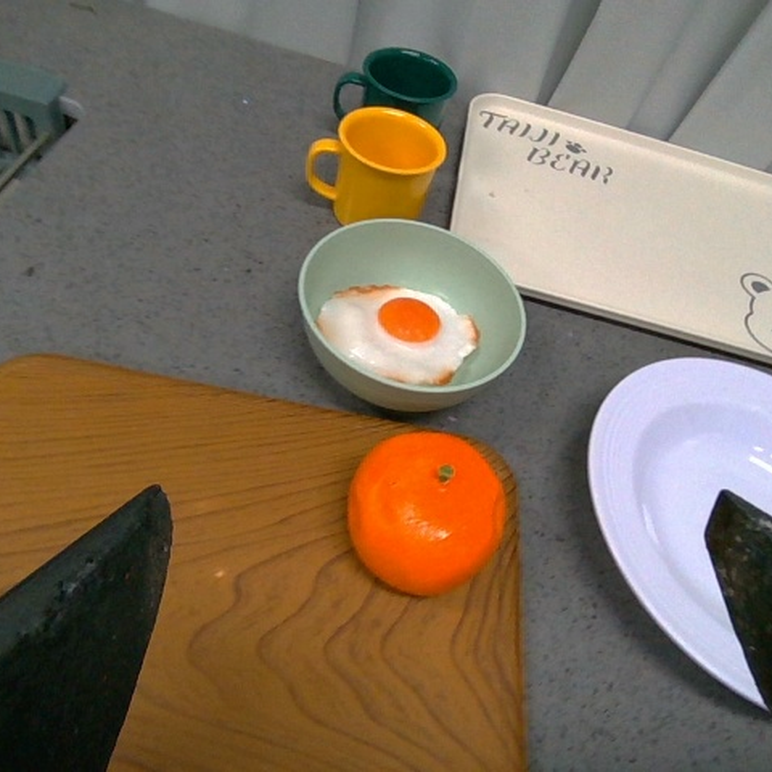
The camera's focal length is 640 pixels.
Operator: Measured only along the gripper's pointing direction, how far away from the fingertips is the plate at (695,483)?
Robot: approximately 23.6 centimetres
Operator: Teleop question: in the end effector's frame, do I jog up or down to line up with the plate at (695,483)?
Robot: down
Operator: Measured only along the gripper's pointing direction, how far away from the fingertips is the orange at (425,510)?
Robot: approximately 13.8 centimetres
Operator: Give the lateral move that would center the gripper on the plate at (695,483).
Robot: 19.0 centimetres right
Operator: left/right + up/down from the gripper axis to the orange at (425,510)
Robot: 1.4 centimetres right and 11.2 centimetres down
